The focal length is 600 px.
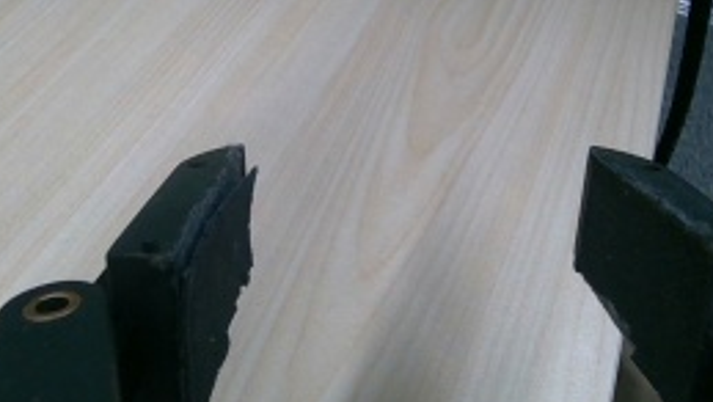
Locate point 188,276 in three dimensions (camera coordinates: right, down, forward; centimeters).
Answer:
(-2.0, 0.9, 7.1)

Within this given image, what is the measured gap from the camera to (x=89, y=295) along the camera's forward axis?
69mm

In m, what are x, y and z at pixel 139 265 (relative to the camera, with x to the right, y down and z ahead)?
(-0.025, 0.007, 0.069)

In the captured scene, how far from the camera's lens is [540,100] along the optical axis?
0.653 feet

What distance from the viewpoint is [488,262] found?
16.7 centimetres

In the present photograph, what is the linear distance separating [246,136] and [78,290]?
0.117 meters

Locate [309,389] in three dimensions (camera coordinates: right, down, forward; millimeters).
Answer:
(-11, 45, 147)

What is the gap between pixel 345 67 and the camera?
20.1 centimetres

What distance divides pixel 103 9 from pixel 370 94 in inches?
3.98

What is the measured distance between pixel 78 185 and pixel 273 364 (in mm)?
77

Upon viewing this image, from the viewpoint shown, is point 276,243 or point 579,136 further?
point 579,136

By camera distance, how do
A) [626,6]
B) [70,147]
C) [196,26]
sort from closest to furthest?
[70,147], [196,26], [626,6]

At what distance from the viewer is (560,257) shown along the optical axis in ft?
0.555

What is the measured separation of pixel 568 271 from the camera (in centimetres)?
16.7

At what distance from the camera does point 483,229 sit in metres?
0.172

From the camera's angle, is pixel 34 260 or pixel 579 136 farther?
pixel 579 136

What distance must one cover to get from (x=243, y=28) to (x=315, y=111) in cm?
4.5

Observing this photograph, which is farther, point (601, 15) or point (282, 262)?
point (601, 15)

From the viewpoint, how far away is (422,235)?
0.170 metres

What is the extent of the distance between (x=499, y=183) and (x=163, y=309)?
0.427 feet

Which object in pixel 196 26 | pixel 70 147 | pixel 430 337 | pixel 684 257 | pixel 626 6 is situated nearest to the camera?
pixel 684 257

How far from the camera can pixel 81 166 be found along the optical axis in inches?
6.87
